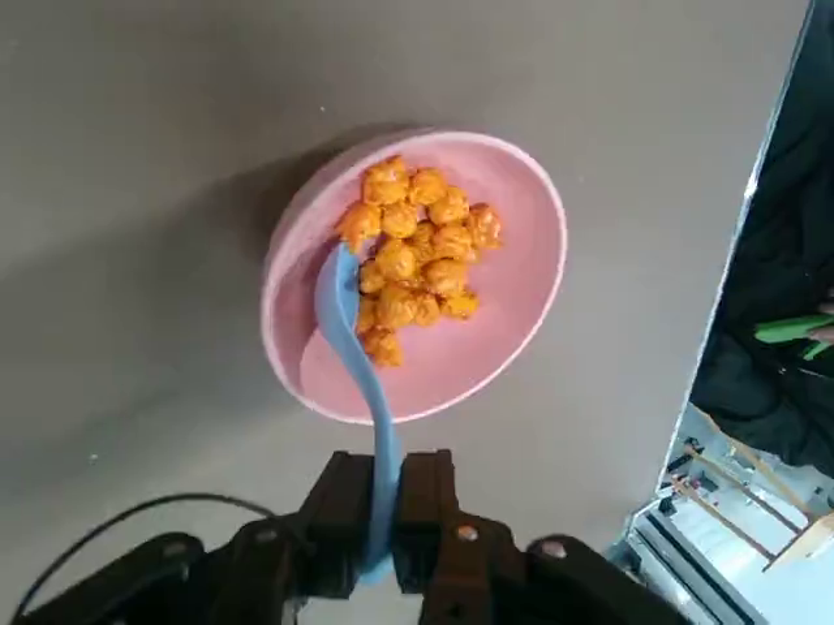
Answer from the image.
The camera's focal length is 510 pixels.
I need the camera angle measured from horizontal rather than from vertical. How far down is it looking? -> 46 deg.
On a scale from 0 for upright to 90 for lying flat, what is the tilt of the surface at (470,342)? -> 14 deg.
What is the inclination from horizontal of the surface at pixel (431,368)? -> 78 deg.
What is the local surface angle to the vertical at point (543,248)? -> 12 deg.
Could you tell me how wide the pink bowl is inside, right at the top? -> 0.127 m.
